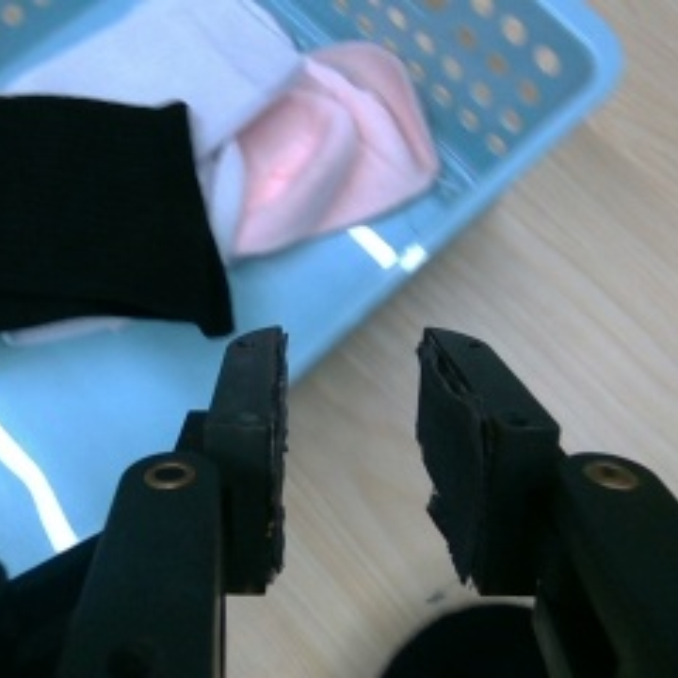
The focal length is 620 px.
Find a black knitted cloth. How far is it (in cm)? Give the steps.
Location: (46, 230)
Endpoints: (34, 98), (43, 321)
Apparent size = sqrt((43 - 34)**2 + (321 - 98)**2) = 223 px
Real size ~ 8.2 cm
Depth = focal length * real size / apparent size = 620 * 8.2 / 223 = 22.8 cm
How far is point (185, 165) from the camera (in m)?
0.222
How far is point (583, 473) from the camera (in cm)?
7.0
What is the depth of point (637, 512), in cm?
6.3
